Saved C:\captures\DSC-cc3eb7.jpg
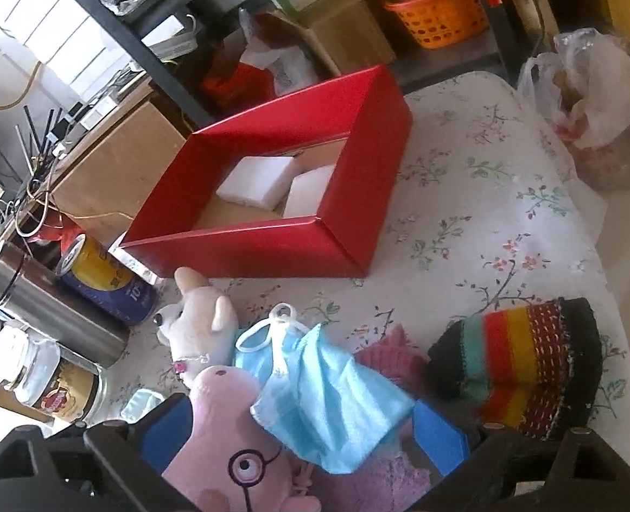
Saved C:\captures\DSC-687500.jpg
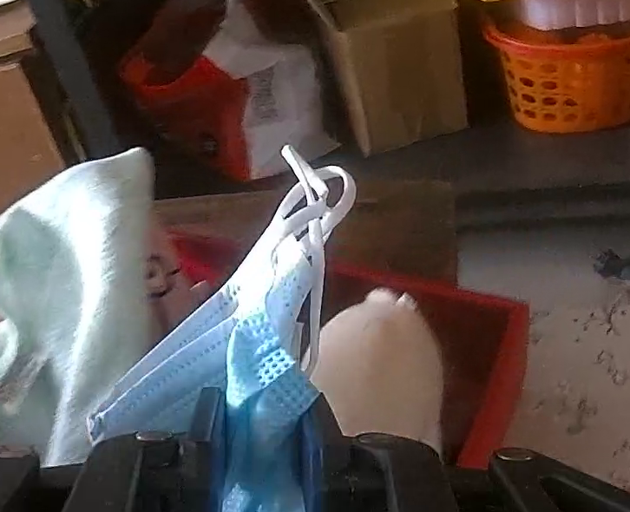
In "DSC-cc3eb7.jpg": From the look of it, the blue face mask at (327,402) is 16.9 centimeters from the camera.
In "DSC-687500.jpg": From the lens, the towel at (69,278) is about 28.2 centimeters away.
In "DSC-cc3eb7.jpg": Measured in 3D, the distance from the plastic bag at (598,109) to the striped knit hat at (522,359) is 36.4 centimeters.
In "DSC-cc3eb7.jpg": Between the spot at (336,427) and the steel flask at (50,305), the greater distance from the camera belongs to the steel flask at (50,305).
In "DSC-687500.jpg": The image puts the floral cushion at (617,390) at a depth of 30.2 centimeters.
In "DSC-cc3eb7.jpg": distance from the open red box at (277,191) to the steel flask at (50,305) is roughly 26.4 centimeters
